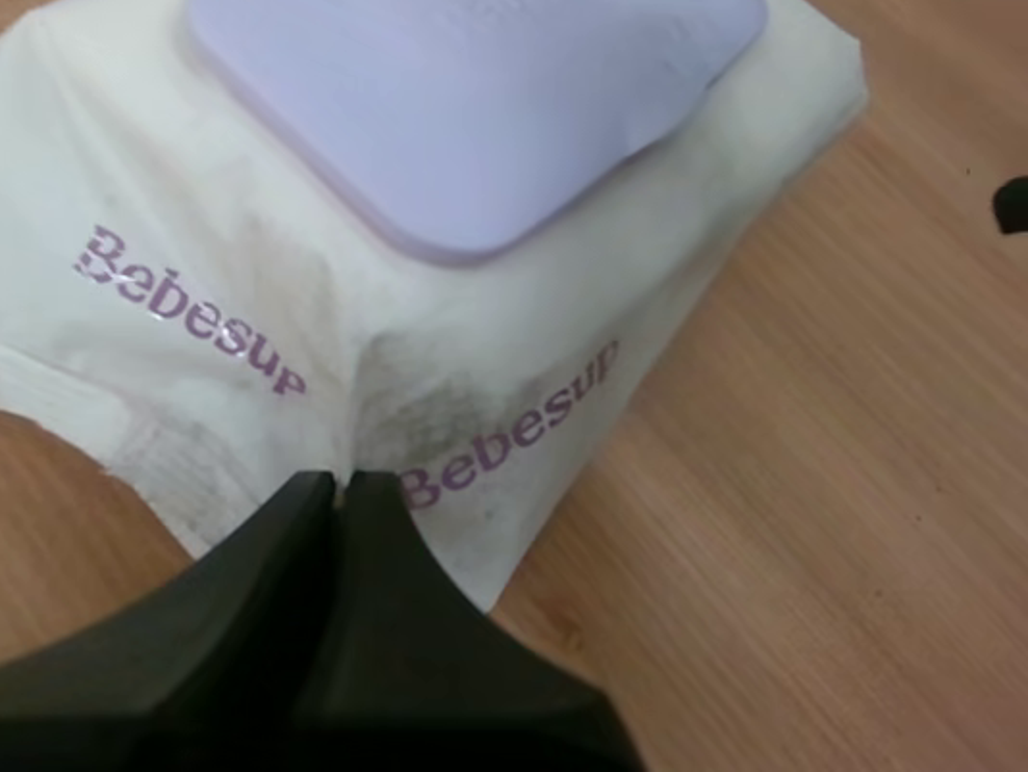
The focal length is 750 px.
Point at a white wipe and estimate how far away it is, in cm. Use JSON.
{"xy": [85, 247], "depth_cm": 12.0}
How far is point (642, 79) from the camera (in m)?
0.14
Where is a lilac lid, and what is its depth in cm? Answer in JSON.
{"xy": [499, 22], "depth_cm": 13.3}
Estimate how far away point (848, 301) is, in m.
0.23
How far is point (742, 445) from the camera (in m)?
0.19
